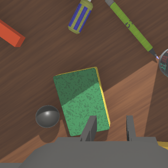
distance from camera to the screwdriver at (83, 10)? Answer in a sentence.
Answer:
The screwdriver at (83, 10) appears at a camera distance of 28.3 cm.
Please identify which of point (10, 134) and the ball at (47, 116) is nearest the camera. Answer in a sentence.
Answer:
Out of point (10, 134) and the ball at (47, 116), closest to the camera is the ball at (47, 116).
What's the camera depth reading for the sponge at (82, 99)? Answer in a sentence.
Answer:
The sponge at (82, 99) sits 31.0 cm from the camera.
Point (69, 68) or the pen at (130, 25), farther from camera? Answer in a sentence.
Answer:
Of point (69, 68) and the pen at (130, 25), the more remote from the camera is point (69, 68).
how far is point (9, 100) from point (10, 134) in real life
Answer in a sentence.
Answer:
The distance separating point (10, 134) and point (9, 100) is roughly 6.9 cm.
